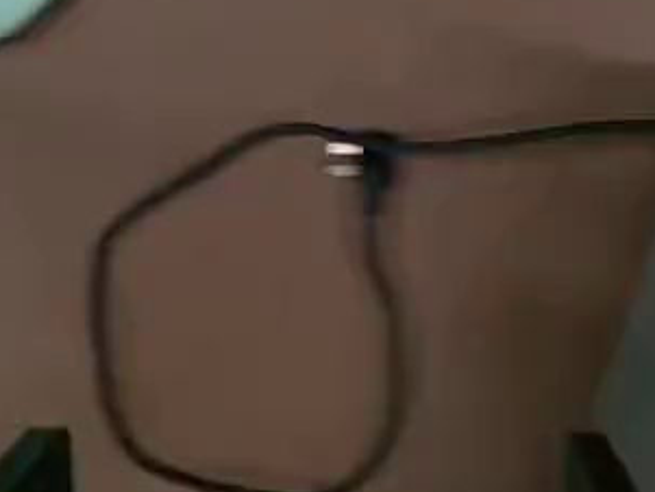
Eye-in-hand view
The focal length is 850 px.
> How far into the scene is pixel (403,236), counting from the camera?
497 millimeters.
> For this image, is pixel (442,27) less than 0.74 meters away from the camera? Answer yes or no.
Yes.
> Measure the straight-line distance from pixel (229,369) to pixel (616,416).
232 millimeters.
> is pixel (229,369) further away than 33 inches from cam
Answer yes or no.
No.
